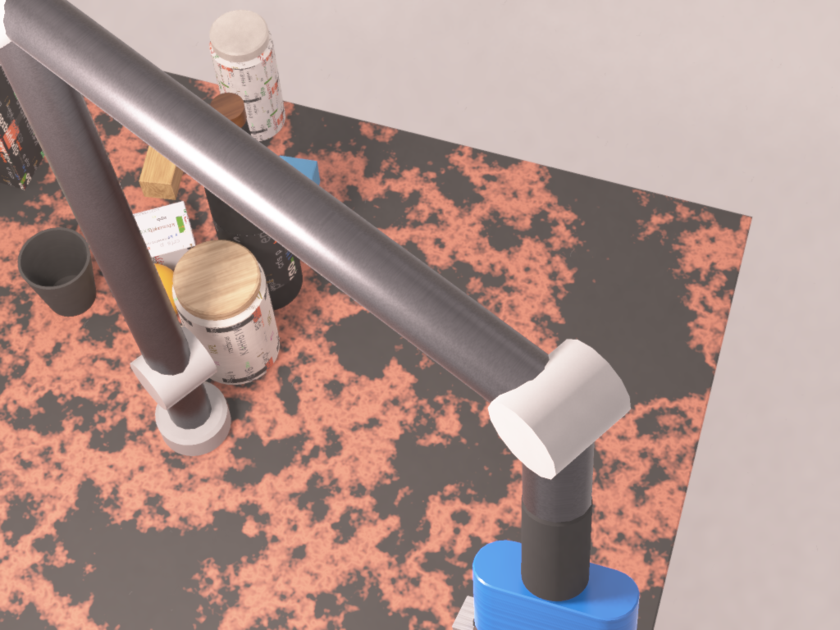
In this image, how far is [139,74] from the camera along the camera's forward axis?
32.70 inches

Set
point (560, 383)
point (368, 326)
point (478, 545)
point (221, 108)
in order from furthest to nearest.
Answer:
point (368, 326) > point (478, 545) > point (221, 108) > point (560, 383)

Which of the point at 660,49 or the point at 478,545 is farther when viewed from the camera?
the point at 660,49

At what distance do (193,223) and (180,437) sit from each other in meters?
0.271

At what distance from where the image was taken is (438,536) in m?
1.320

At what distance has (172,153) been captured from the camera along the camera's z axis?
32.46 inches

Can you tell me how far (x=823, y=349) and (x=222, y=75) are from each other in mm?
1233

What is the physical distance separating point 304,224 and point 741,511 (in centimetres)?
149.8

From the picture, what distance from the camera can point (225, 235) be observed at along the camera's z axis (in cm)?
132.2

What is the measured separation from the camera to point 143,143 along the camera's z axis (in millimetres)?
1548

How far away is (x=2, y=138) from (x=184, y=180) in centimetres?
19.9

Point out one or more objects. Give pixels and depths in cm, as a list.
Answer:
- block [159,176]: 148.8 cm
- jar [248,69]: 143.1 cm

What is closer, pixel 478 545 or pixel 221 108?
pixel 221 108

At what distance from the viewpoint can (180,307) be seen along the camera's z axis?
1.295 m

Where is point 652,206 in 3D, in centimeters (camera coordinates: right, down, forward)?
(25.3, -11.8, 149.6)

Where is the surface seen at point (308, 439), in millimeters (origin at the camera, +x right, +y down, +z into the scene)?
(-111, 124, 1371)

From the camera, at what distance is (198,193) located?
1515mm

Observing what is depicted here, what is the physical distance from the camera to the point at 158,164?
1496 mm
